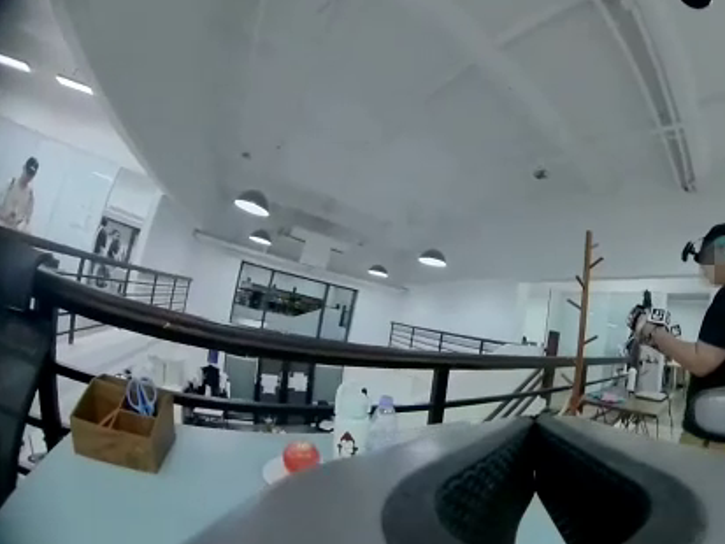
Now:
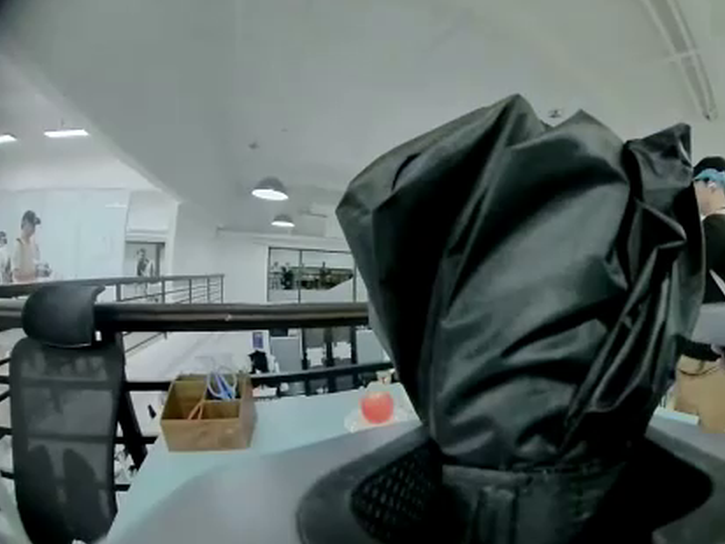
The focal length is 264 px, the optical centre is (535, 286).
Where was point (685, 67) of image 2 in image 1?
[668, 140]
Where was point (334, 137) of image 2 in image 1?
[326, 165]
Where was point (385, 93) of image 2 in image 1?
[382, 132]
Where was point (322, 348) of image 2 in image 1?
[277, 376]
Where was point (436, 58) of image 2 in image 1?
[435, 106]
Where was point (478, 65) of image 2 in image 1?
[474, 119]
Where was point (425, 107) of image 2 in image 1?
[418, 152]
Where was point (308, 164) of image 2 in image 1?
[296, 186]
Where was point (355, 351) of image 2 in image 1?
[311, 387]
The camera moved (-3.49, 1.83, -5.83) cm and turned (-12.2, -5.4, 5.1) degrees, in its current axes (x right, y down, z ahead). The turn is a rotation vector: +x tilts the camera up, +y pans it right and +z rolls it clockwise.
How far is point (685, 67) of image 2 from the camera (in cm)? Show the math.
Match in image 1: (668, 140)
Lens distortion: too large to triangulate
Depth: about 209.0 cm
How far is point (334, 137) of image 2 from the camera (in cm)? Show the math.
Match in image 1: (326, 165)
Lens distortion: too large to triangulate
Depth: about 332.8 cm
